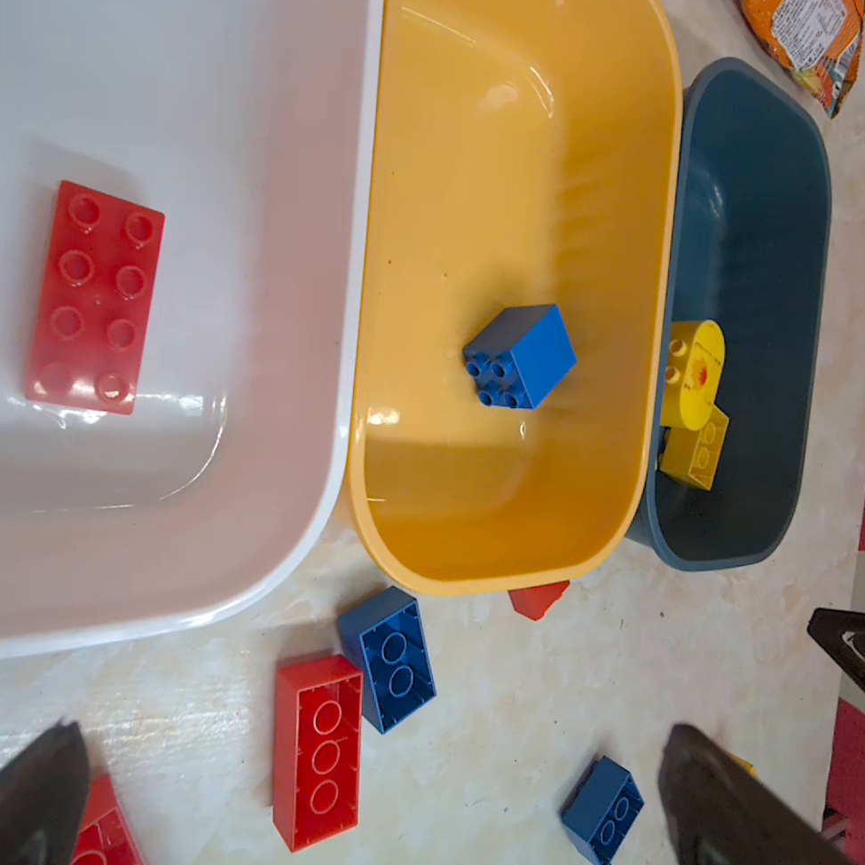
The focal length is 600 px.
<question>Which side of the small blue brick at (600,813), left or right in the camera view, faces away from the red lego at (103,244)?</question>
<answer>Right</answer>
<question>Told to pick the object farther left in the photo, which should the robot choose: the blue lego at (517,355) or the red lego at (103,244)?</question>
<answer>The red lego</answer>
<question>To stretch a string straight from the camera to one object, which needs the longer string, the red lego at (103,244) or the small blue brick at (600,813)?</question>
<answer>The small blue brick</answer>
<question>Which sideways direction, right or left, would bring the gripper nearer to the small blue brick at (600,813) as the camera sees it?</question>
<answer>Right</answer>
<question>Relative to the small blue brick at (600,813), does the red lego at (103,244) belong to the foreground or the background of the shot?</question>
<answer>The foreground</answer>
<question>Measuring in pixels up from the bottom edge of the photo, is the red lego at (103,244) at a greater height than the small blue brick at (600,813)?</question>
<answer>Yes</answer>
